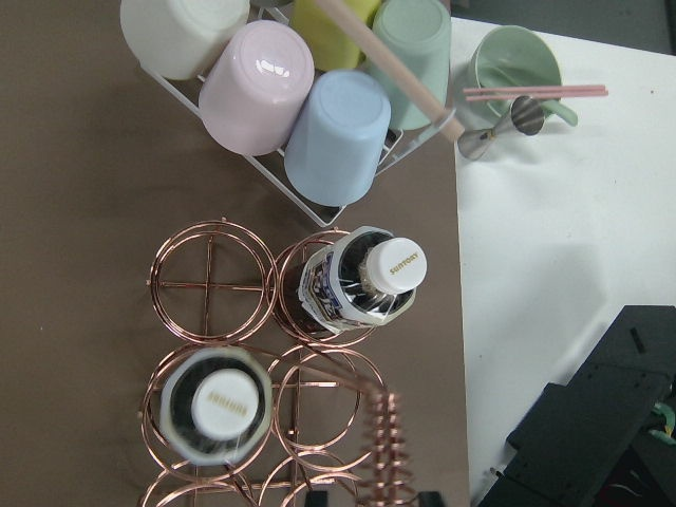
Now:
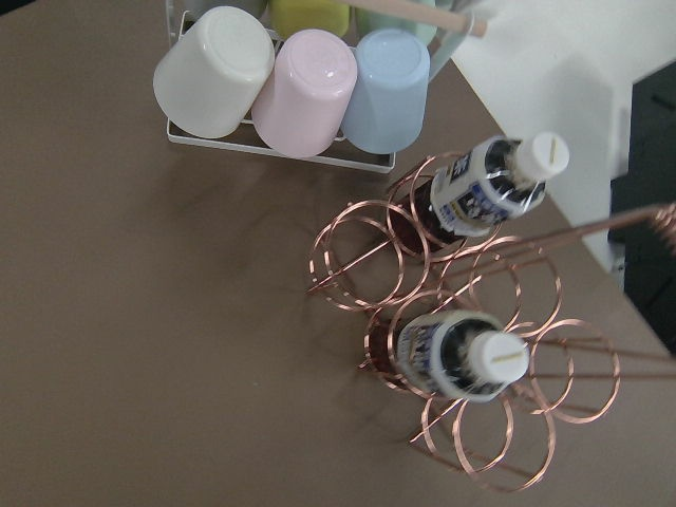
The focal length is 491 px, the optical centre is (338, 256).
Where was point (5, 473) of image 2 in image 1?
out of view
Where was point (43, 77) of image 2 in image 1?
out of view
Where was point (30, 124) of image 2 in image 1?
out of view
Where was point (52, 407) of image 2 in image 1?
out of view
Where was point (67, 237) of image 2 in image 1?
out of view
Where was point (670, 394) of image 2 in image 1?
out of view
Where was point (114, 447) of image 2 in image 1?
out of view
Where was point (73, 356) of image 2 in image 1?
out of view
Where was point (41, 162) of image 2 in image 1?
out of view
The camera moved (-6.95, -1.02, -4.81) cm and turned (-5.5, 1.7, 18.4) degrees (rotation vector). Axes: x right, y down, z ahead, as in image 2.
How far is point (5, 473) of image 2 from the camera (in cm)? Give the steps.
Match in image 1: out of view, so can't triangulate
Depth by eye ≈ 41.0 cm
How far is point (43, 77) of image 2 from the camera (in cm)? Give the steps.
Match in image 1: out of view, so can't triangulate
Depth by eye ≈ 44.7 cm
